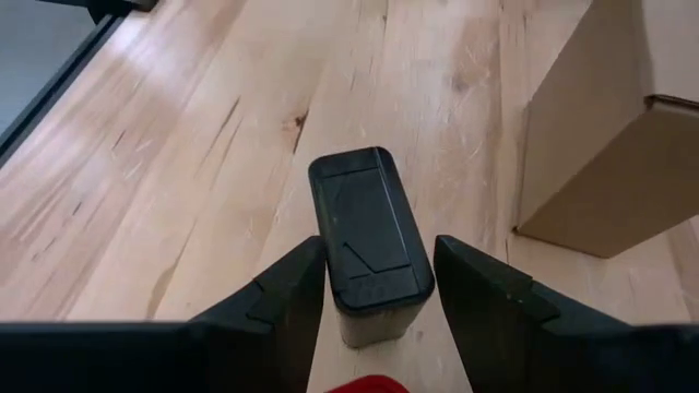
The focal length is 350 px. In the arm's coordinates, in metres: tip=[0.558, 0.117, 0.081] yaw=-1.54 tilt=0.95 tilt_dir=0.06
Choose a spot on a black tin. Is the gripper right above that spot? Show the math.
Black tin: pixel (366, 240)
Spot straight below the gripper: (381, 257)
Offset right in the picture: about -0.005 m
Offset up in the picture: about 0.003 m
Picture right, in the arm's axes = (cos(yaw), sin(yaw)) = (cos(-1.54), sin(-1.54)) = (0.031, -1.000)
Picture up, in the arm's axes = (-sin(yaw), cos(yaw)) = (1.000, 0.031)
Move = offset right * picture right + offset up * picture up = -0.005 * (0.031, -1.000) + 0.003 * (1.000, 0.031) = (0.003, 0.005) m
New position = tip + move = (0.558, 0.117) + (0.003, 0.005) = (0.561, 0.122) m
Distance to move = sqrt(0.003^2 + 0.005^2) = 0.006 m
Lined up (within 0.02 m)? 0.006 < 0.02, so yes
